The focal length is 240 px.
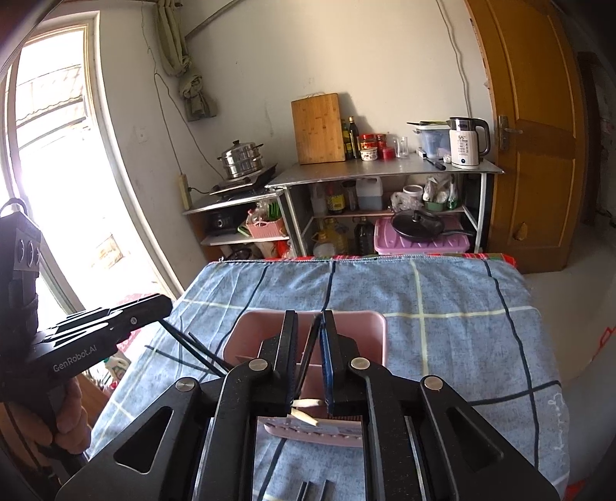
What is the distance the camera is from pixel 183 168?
4.476ft

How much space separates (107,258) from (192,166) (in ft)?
9.920

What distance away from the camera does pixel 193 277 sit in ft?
5.039

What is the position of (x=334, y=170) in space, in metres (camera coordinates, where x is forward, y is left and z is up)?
(1.210, -0.153, 0.474)

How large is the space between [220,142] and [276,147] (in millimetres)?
469

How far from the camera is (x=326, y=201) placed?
4.921 feet

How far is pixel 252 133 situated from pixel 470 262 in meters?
1.592

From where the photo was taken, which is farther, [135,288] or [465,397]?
[135,288]

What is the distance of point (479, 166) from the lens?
84.1cm

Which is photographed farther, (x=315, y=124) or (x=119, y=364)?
(x=315, y=124)

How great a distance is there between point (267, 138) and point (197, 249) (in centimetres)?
92.2

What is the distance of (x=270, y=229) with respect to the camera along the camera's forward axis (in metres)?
1.330

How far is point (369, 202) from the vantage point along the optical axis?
141.8cm

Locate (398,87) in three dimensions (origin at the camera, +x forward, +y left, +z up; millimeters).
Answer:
(1070, -552, 1026)

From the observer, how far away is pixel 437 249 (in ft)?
3.563

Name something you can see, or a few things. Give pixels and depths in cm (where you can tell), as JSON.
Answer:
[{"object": "holder", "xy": [370, 332], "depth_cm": 21.2}, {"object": "dark chopstick", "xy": [308, 355]}]

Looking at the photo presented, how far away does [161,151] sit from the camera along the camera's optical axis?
1182 millimetres

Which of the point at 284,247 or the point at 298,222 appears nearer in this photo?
the point at 298,222
